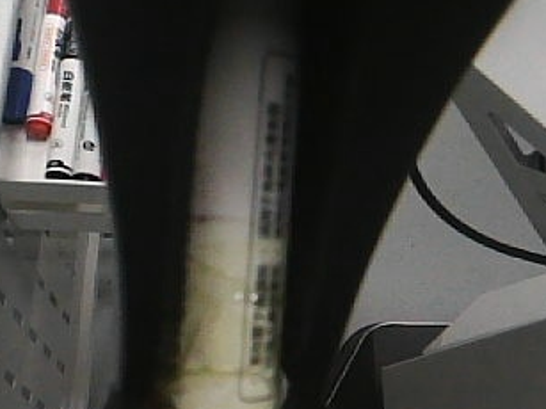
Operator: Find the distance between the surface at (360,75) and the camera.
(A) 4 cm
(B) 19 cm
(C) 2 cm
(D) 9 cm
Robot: (D) 9 cm
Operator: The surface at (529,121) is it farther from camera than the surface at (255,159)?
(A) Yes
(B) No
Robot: (A) Yes
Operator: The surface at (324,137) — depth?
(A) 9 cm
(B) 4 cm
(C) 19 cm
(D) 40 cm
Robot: (A) 9 cm
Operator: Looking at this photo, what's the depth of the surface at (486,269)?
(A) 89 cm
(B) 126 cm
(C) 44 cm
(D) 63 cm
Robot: (B) 126 cm
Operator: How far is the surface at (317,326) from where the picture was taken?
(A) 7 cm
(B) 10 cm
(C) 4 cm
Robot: (B) 10 cm
